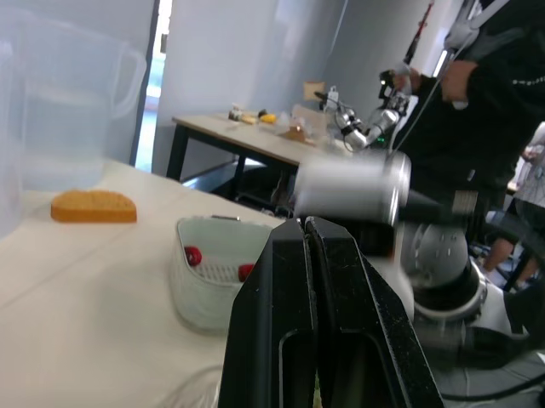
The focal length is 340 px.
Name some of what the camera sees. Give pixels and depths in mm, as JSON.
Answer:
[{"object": "white colander", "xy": [223, 272], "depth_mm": 445}]

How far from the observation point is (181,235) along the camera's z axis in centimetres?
42.8

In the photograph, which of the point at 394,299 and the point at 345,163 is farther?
the point at 345,163

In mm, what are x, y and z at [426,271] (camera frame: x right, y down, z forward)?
(110, 49, 239)

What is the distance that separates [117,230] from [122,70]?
11.76 inches

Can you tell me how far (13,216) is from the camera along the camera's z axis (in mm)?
425

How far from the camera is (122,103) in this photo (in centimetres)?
62.7

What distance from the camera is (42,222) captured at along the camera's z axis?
470 mm

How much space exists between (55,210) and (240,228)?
0.27m

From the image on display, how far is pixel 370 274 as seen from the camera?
0.219 feet

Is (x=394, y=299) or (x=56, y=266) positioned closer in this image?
(x=394, y=299)

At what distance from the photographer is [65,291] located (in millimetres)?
364

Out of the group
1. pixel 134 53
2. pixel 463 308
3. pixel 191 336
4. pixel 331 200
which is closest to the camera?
pixel 331 200

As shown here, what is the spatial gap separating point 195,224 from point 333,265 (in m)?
0.40

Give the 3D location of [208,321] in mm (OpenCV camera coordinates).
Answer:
(-69, 127, 357)

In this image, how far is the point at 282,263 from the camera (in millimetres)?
67

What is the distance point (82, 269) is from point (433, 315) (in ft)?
1.26

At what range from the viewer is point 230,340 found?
6.0 centimetres
